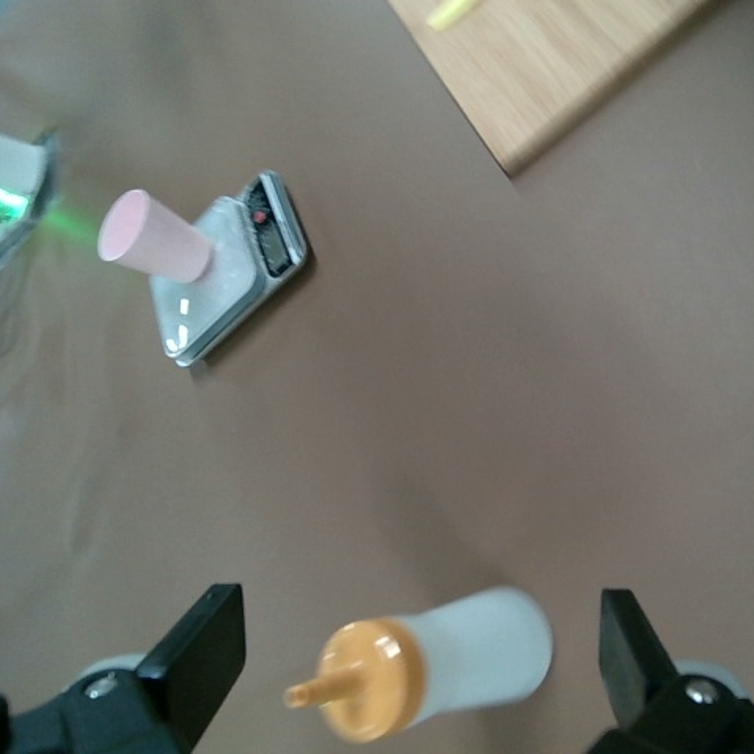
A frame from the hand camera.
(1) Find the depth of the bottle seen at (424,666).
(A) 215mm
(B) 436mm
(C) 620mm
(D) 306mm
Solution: D
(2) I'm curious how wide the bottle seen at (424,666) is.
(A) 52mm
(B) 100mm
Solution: A
